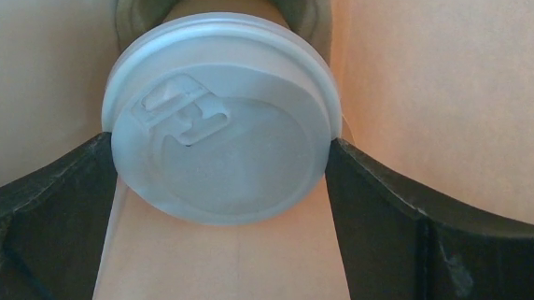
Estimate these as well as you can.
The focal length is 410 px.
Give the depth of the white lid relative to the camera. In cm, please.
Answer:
That's 13.0 cm.
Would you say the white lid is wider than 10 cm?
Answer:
no
